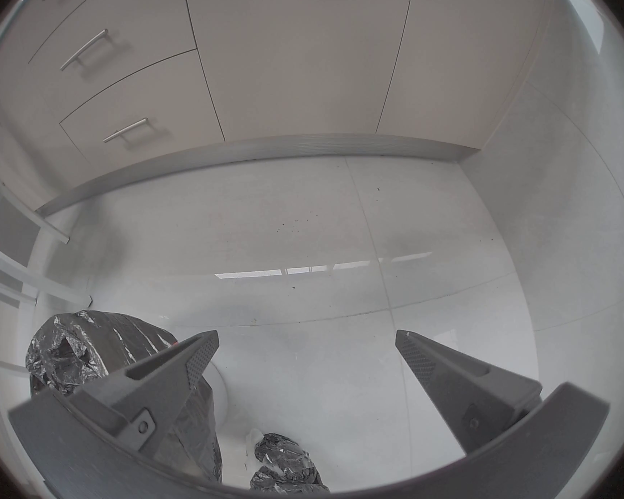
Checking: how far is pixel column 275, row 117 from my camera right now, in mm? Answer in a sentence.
The camera is separated from pixel column 275, row 117 by 366 mm.
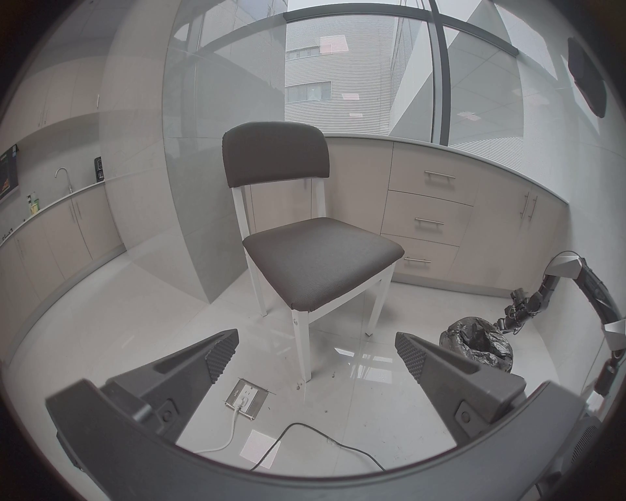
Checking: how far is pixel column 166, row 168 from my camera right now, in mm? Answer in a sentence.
The camera is separated from pixel column 166, row 168 by 458 mm.
